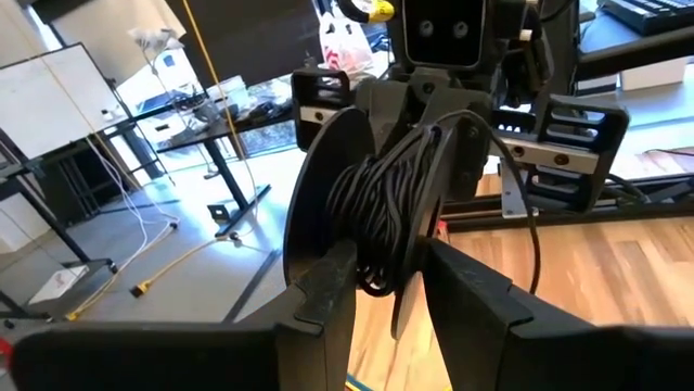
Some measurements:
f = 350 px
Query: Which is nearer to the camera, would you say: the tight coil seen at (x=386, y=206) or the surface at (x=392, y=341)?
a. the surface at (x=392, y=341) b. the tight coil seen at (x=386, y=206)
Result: b
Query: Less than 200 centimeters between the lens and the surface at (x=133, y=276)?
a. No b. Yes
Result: a
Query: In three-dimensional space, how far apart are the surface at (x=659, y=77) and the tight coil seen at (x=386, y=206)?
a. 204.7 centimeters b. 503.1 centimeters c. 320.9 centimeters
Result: c
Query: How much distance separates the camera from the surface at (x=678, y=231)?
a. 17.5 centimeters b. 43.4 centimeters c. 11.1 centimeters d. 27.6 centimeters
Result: b
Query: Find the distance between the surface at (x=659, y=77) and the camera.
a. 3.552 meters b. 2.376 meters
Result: b
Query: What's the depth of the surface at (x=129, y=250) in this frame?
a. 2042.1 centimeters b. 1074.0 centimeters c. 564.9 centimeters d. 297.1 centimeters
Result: d
